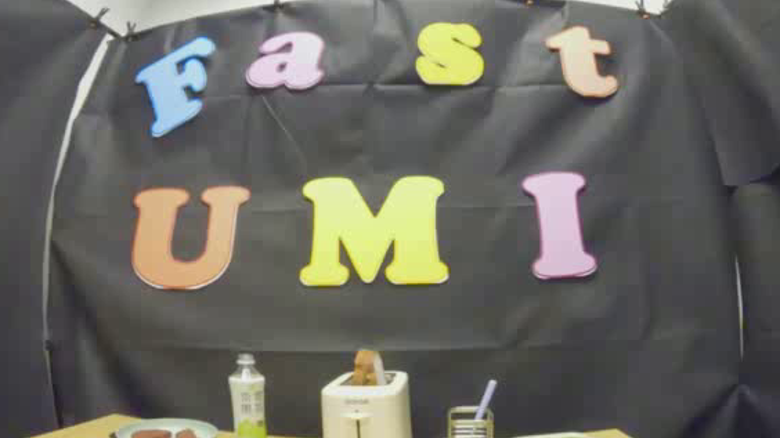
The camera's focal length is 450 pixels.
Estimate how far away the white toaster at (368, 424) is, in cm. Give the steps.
Physical size ≈ 13.4 cm
Edges: (322, 428), (408, 422)
Apparent size = √((408 − 322)² + (428 − 422)²) = 86 px
Depth = focal length × physical size ÷ apparent size = 450 × 13.4 ÷ 86 = 70.1 cm
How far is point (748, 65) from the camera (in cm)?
70.5
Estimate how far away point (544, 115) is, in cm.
100.0
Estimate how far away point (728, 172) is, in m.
0.869
